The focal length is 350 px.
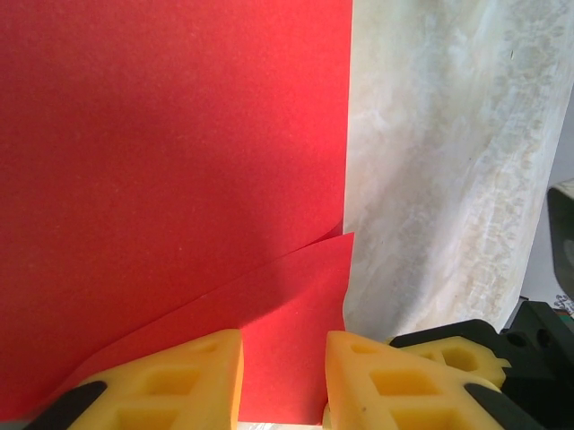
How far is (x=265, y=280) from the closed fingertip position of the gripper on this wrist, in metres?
0.018

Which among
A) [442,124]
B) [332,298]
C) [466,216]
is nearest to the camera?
[332,298]

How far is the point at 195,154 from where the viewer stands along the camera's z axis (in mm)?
72

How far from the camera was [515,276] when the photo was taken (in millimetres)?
429

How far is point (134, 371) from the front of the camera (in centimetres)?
6.8

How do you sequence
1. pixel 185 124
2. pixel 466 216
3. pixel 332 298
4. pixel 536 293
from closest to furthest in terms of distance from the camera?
pixel 185 124
pixel 332 298
pixel 466 216
pixel 536 293

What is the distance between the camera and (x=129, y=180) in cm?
6.3

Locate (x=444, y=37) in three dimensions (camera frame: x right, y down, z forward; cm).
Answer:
(6.5, -7.2, 13.9)

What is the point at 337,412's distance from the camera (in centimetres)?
7.8

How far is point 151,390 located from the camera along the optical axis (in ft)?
0.225

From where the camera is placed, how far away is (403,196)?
148 mm

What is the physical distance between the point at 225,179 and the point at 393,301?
12.1 centimetres

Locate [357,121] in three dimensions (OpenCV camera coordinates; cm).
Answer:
(2.4, -3.0, 11.1)

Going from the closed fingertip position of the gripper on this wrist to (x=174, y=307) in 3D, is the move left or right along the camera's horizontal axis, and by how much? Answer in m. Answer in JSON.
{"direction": "left", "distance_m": 0.024}

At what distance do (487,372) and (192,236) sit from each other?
9.2 cm

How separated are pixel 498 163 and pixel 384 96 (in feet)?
0.569

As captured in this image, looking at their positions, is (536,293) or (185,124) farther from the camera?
(536,293)

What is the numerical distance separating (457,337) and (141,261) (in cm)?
10.4

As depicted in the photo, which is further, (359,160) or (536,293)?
(536,293)

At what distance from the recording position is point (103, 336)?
0.067 meters

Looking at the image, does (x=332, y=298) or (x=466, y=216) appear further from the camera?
(x=466, y=216)

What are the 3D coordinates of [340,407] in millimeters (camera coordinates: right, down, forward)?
(12, 40, 74)

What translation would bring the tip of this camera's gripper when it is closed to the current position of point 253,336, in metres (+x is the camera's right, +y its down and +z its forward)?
(-0.008, -0.002, 0.003)

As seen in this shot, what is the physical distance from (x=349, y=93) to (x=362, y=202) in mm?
39

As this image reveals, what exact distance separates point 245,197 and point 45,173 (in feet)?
0.136

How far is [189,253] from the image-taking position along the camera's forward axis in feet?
0.252

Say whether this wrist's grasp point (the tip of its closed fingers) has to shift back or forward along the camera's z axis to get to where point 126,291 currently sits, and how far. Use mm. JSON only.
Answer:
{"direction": "back", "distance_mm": 25}
